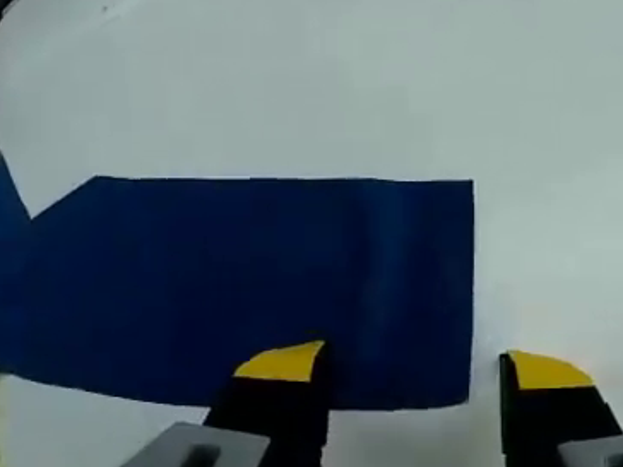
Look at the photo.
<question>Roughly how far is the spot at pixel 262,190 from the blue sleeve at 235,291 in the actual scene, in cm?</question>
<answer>Going straight from the spot at pixel 262,190 to the blue sleeve at 235,291 covers 4.6 cm.</answer>
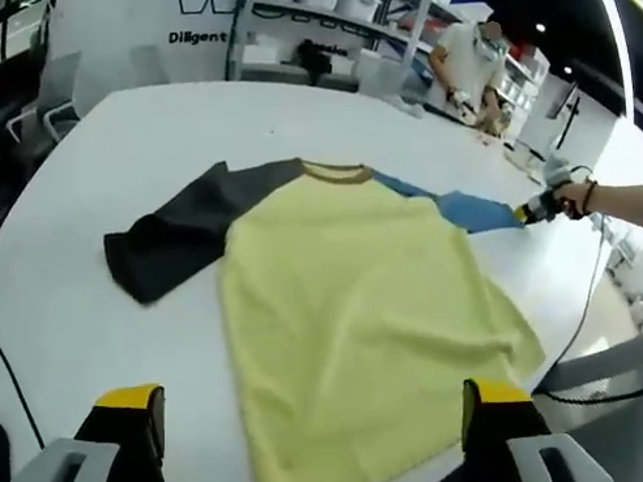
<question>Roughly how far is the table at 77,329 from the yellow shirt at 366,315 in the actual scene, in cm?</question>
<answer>Going straight from the table at 77,329 to the yellow shirt at 366,315 covers 26.1 cm.</answer>
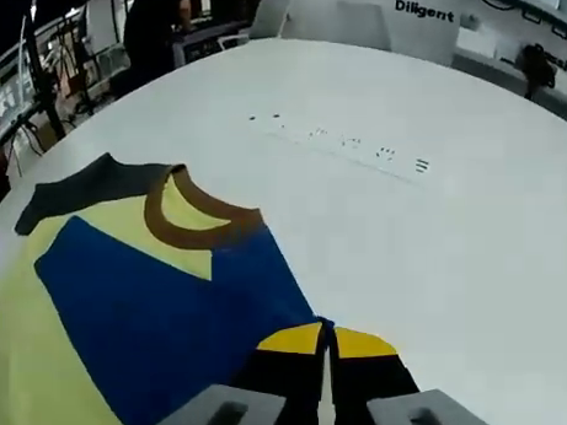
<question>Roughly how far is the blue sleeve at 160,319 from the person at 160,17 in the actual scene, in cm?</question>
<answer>Going straight from the blue sleeve at 160,319 to the person at 160,17 covers 188.6 cm.</answer>
